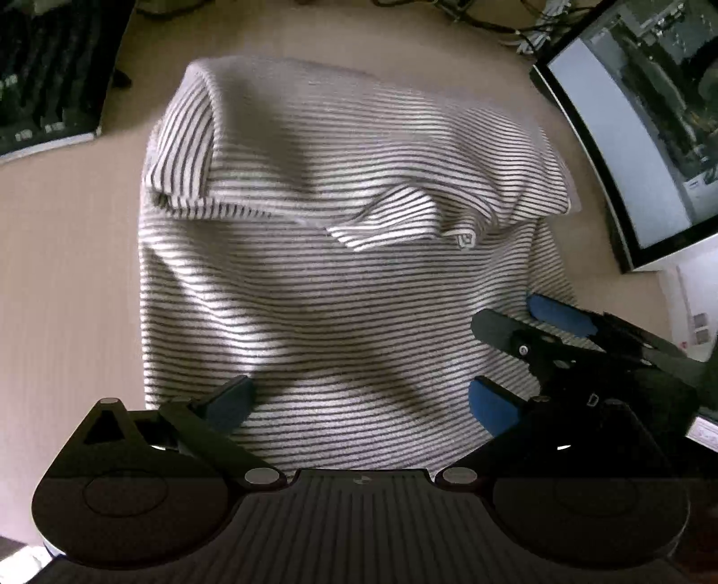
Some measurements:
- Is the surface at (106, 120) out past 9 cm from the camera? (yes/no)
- Yes
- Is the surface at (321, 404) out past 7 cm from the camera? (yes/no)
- Yes
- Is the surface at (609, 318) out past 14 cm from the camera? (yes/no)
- Yes
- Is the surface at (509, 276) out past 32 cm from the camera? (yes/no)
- No
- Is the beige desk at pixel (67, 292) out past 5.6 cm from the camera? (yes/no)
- Yes
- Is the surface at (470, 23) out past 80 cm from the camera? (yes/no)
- No
